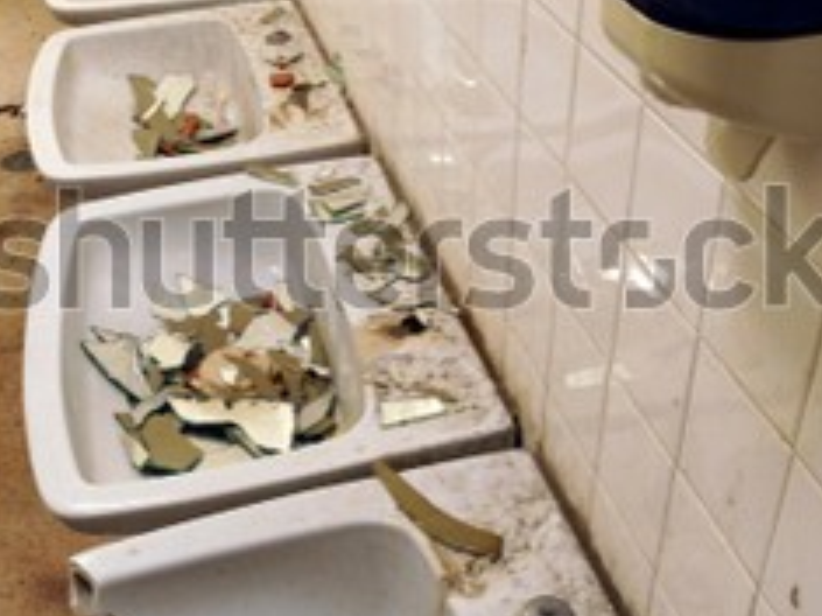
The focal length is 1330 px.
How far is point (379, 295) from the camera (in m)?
1.402
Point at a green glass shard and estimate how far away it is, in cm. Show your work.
Pixel: (438, 519)
Edges: (376, 474), (501, 554)
Size in pixels = √((501 - 376)² + (554 - 474)²) = 148 px
True size ≈ 13.1 cm
Distance = focal length × true size / size in pixels = 1330 × 13.1 / 148 = 117.7 cm
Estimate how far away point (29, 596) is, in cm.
182.4
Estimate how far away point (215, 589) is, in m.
1.170
